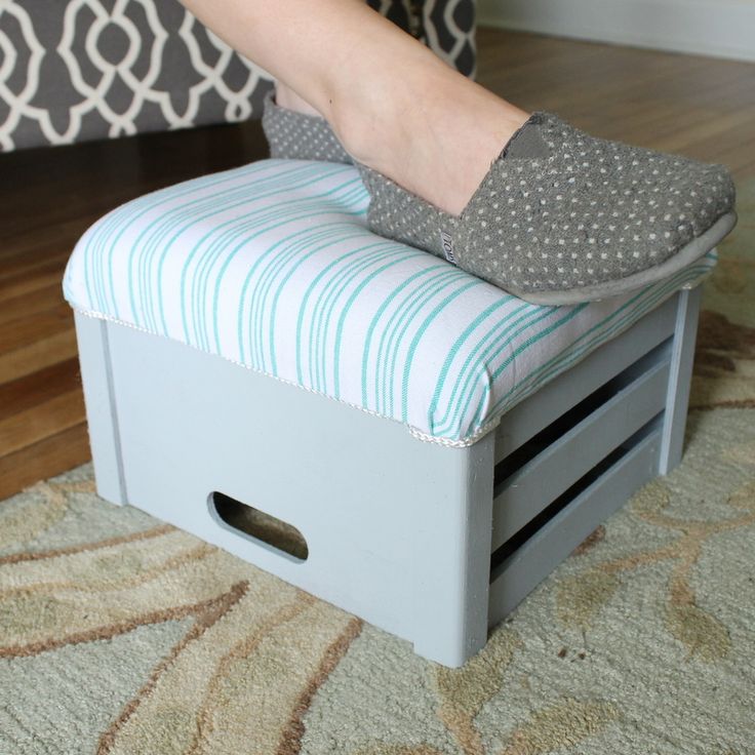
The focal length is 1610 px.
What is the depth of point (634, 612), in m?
1.026
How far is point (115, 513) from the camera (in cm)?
113.3
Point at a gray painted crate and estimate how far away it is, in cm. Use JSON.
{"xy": [389, 478], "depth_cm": 96.5}
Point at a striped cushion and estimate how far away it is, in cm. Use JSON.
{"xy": [335, 299], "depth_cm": 94.6}
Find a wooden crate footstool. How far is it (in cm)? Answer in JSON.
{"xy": [362, 396], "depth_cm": 94.2}
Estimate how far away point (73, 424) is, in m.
1.249
